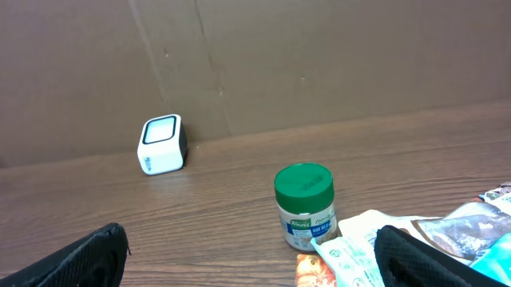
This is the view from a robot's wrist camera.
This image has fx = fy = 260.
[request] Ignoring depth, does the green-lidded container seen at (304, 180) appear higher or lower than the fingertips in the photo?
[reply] higher
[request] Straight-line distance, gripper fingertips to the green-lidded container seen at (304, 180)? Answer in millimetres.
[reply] 197 millimetres
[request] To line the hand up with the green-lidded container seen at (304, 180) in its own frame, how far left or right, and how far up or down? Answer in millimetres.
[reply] right: 55 millimetres; down: 85 millimetres
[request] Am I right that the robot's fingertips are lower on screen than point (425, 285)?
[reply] no
